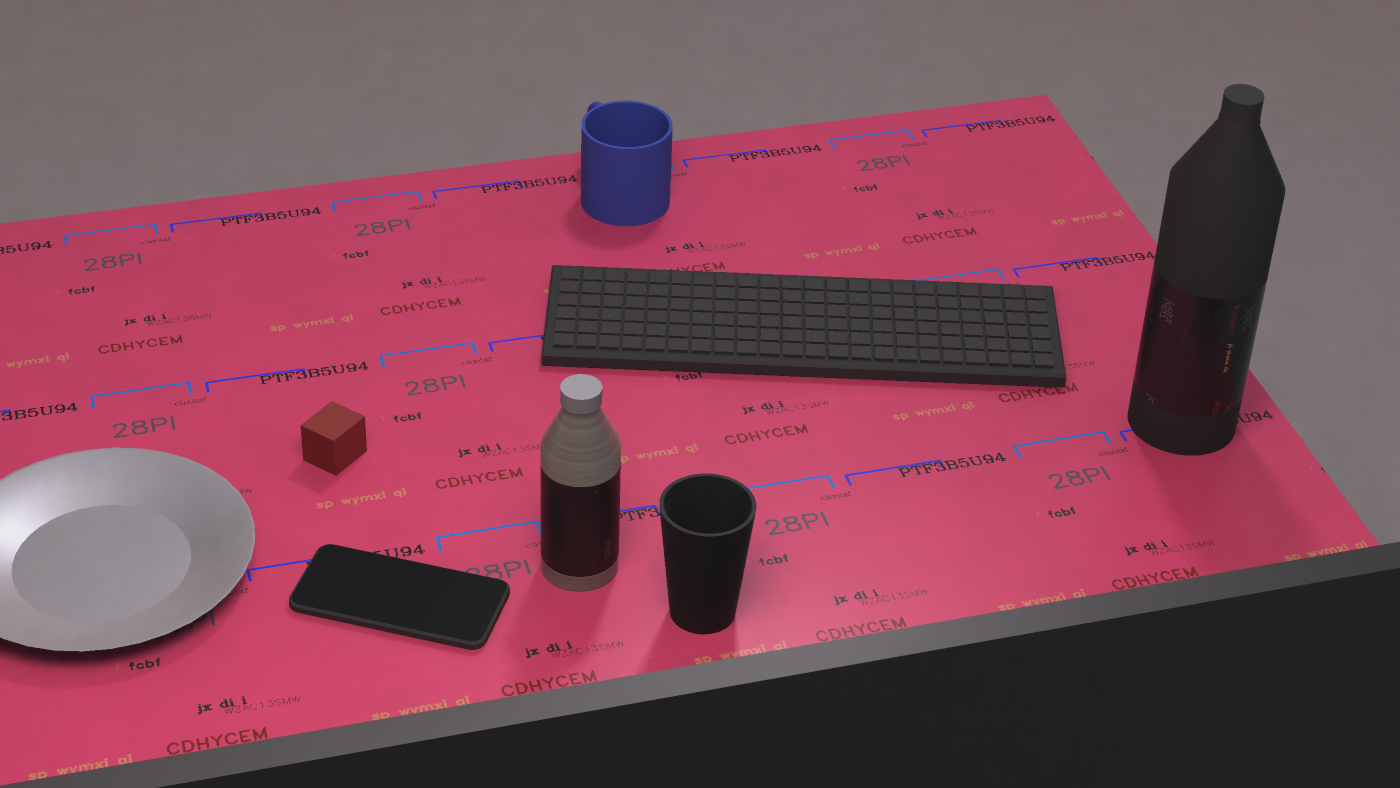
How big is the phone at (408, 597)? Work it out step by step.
Real size ≈ 15.2 cm
Edge pixels: (302, 575), (498, 617)
Apparent size = √((498 − 302)² + (617 − 575)²) = 200 px
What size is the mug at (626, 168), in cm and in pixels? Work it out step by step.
Real size ≈ 11.5 cm
Edge pixels: (626, 101), (626, 225)
Apparent size = 225 − 101 = 124 px
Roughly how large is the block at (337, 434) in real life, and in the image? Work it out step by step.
Real size ≈ 5.8 cm
Edge pixels: (305, 460), (362, 415)
Apparent size = √((362 − 305)² + (460 − 415)²) = 73 px
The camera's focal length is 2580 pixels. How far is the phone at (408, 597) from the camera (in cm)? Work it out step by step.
Depth = focal length × real size / apparent size = 2580 × 15.2 / 200 = 196.1 cm
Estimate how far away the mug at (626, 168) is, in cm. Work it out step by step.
Depth = focal length × real size / apparent size = 2580 × 11.5 / 124 = 239.3 cm
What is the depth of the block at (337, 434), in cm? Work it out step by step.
Depth = focal length × real size / apparent size = 2580 × 5.8 / 73 = 205.0 cm
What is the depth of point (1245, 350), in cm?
202.4
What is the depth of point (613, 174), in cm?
227.0
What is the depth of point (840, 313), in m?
2.180
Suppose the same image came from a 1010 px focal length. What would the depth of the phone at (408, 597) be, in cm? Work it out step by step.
Depth = focal length × real size / apparent size = 1010 × 15.2 / 200 = 76.8 cm
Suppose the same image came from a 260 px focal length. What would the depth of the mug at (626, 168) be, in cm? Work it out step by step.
Depth = focal length × real size / apparent size = 260 × 11.5 / 124 = 24.1 cm
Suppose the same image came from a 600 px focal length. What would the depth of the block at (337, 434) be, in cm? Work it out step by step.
Depth = focal length × real size / apparent size = 600 × 5.8 / 73 = 47.7 cm
